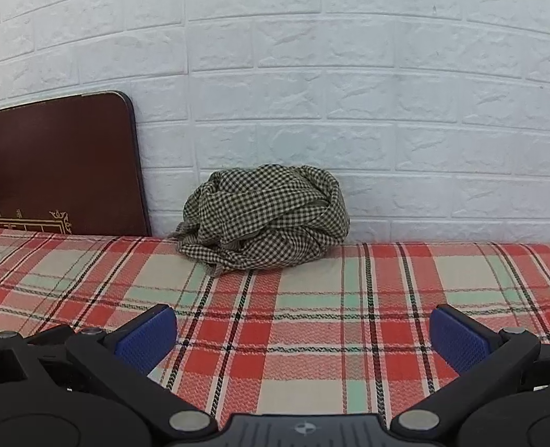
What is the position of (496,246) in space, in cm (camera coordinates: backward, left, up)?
(-50.7, -32.4, -3.5)

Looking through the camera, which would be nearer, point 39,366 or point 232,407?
point 39,366

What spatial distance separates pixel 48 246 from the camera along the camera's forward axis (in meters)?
0.61

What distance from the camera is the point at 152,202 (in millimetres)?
629

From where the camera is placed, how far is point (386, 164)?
542 mm

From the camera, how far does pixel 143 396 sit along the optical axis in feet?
0.21

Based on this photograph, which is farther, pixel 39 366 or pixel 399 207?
pixel 399 207

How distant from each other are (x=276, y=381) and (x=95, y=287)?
0.30 meters

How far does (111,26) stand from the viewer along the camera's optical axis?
0.51 m

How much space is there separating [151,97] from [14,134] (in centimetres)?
30.6

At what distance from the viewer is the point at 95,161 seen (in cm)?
59.6

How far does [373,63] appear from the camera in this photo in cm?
48.4

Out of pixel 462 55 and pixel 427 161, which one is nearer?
pixel 462 55

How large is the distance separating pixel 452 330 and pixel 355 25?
46.7cm

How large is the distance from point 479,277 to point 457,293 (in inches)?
1.96

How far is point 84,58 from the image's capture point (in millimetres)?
538

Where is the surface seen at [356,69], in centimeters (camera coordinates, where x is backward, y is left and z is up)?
(-49.2, -10.8, 20.9)

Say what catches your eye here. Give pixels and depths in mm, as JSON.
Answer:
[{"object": "plaid sheet", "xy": [321, 319], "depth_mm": 418}]
